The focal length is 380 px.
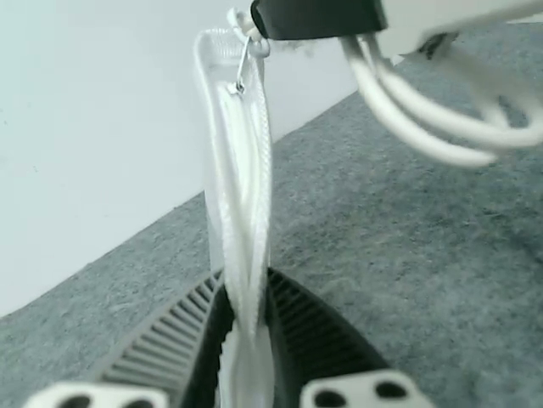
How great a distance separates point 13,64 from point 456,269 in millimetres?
414

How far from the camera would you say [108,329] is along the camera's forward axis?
0.360m

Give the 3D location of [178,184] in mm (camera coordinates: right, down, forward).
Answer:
(-122, -30, 502)

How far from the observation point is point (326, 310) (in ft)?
0.335

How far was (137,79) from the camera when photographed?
42.3 cm

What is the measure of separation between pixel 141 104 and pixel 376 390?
0.428m

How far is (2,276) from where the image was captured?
429mm

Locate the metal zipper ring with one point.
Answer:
(243,64)

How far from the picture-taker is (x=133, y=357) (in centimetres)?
8.7

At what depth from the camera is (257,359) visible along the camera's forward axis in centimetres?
11.8

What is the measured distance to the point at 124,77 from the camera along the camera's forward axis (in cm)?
41.4

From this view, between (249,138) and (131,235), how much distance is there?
388 millimetres

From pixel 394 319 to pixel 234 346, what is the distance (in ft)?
0.525

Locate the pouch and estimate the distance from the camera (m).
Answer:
[243,171], 0.129 m

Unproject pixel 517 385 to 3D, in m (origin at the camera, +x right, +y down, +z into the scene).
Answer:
(0.127, 0.092, 0.197)

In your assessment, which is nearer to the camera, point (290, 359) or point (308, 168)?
point (290, 359)

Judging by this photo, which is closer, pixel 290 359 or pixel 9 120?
pixel 290 359

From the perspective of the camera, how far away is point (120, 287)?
396mm

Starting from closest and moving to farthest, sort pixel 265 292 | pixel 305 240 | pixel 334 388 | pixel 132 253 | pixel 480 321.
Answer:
pixel 334 388 < pixel 265 292 < pixel 480 321 < pixel 305 240 < pixel 132 253
